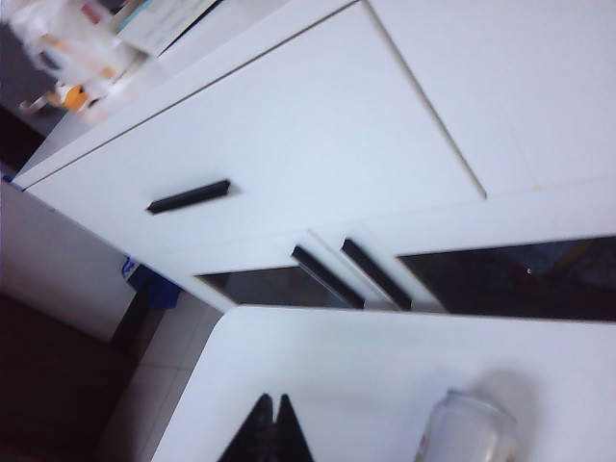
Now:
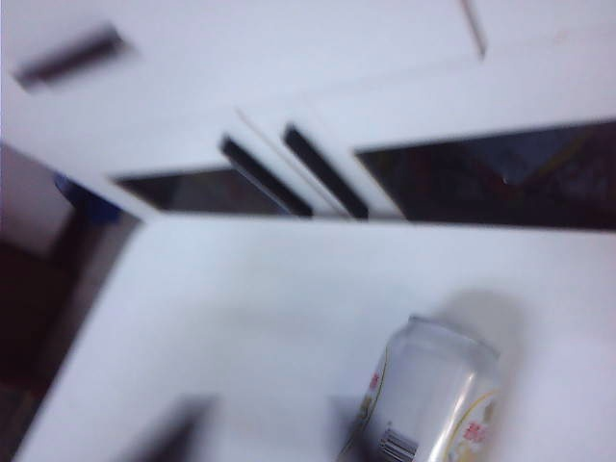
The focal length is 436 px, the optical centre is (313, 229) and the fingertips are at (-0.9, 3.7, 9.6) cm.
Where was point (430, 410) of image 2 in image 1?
[465, 461]
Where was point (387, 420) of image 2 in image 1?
out of view
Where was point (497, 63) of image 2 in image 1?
[496, 202]
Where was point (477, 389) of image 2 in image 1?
[500, 445]
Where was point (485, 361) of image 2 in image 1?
[505, 424]
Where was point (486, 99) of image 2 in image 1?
[494, 223]
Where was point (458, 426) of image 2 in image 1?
out of view
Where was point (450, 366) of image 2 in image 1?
[479, 428]
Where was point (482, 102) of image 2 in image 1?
[491, 224]
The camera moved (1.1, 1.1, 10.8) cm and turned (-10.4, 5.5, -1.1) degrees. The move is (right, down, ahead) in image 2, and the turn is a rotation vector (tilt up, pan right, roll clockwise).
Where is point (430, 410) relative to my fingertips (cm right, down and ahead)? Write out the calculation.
Match in image 1: (465, 461)
Lens distortion: small
Corrected for the turn = (465, 461) rotated by (10.4, -5.5, 1.1) degrees = (407, 365)
Parallax in y = 365 - 410 = -45 px
Pixels from centre = 365 - 229 = 136 px
Depth = (focal length * move down - pixels from centre * move ahead) / parallax = (436 * 1.1 - 136 * 10.8) / (-45) = (479.6 - 1468.8) / (-45) = -989.2 / (-45) = 22.0 cm
Right of the camera = (x - centre x) * depth / focal length = (430 - 313) * 22.0 / 436 = 5.9 cm
Down from the camera = (y - centre y) * depth / focal length = (410 - 229) * 22.0 / 436 = 9.1 cm
Offset = (right, down, depth) - fingertips = (5.9, 9.1, 22.0) - (-0.9, 3.7, 9.6) = (6.8, 5.4, 12.4) cm
Would the fingertips close on that exact spot? no
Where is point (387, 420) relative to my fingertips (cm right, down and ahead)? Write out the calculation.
Match in image 1: out of view, so can't triangulate
Estimated depth: about 23.0 cm
Right of the camera = (x - centre x) * depth / focal length = (387 - 313) * 23.0 / 436 = 3.9 cm
Down from the camera = (y - centre y) * depth / focal length = (420 - 229) * 23.0 / 436 = 10.1 cm
Offset = (right, down, depth) - fingertips = (3.9, 10.1, 23.0) - (-0.9, 3.7, 9.6) = (4.8, 6.4, 13.4) cm
Would the fingertips close on that exact spot? no
